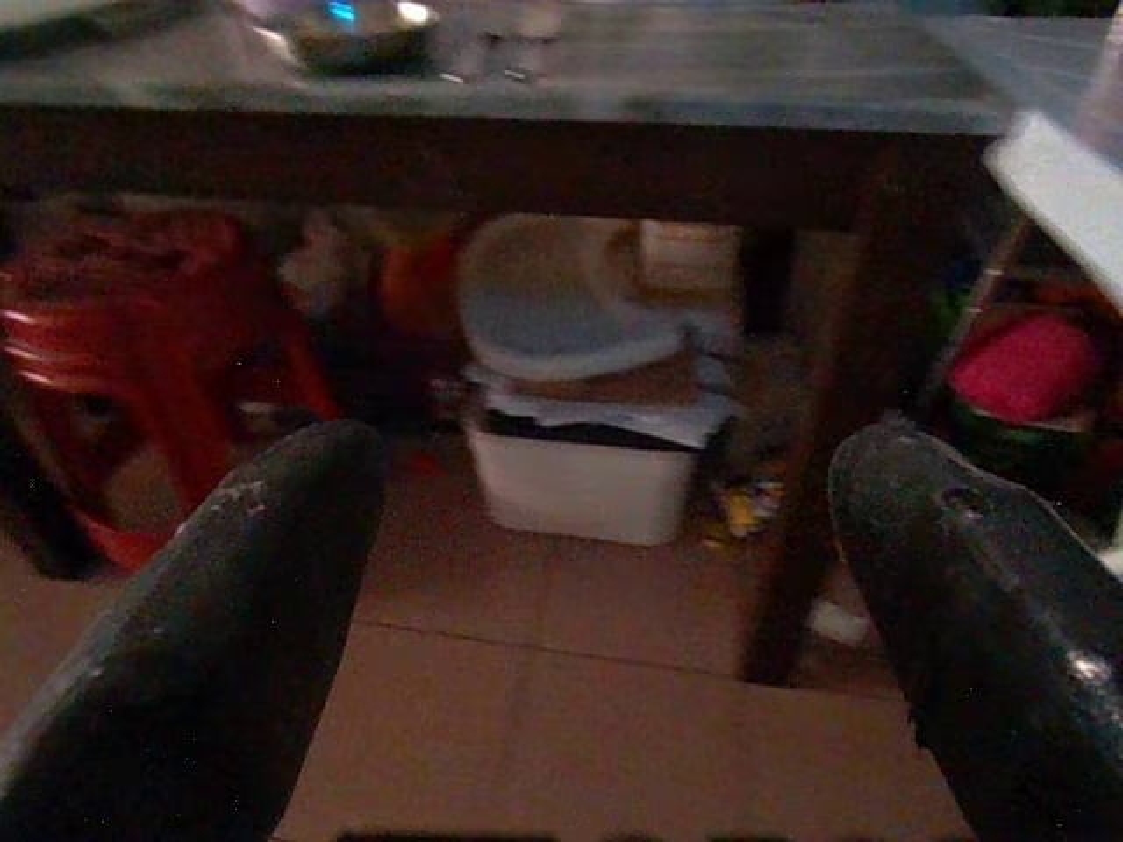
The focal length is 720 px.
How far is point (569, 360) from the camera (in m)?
0.92
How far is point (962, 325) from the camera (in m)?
0.91
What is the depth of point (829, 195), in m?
0.47
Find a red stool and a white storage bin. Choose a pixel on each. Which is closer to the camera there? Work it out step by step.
Red stool: at (143, 351), depth ~ 82.6 cm
White storage bin: at (588, 463), depth ~ 95.3 cm
Comparison: 82.6 < 95.3
Closer to the camera: red stool
